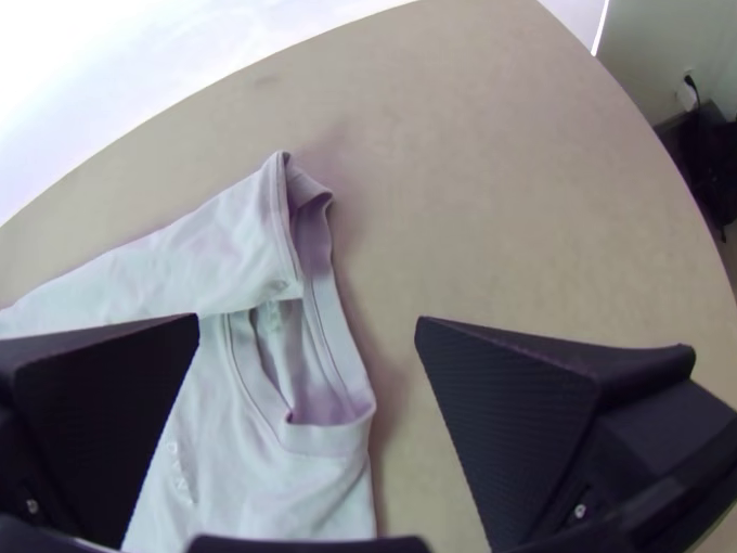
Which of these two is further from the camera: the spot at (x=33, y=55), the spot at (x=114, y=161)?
The spot at (x=114, y=161), it's more distant.

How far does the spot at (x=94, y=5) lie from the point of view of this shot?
Maybe 213 mm.

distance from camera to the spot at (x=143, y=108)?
About 348 mm.

